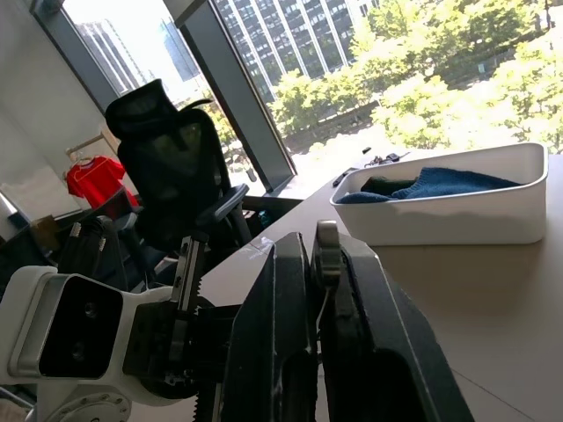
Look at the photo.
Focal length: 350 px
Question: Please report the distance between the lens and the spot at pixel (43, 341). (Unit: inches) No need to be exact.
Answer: The spot at pixel (43, 341) sits about 5 inches away.

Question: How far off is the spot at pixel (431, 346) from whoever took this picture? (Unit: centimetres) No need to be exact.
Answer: Close to 6 centimetres.

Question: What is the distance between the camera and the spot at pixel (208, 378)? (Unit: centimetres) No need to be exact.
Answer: That's 17 centimetres.

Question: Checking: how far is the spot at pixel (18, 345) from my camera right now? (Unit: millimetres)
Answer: About 133 millimetres.

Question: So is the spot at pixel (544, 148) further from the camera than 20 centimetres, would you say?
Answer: yes

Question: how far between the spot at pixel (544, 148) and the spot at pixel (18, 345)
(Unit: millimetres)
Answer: Best guess: 493 millimetres.

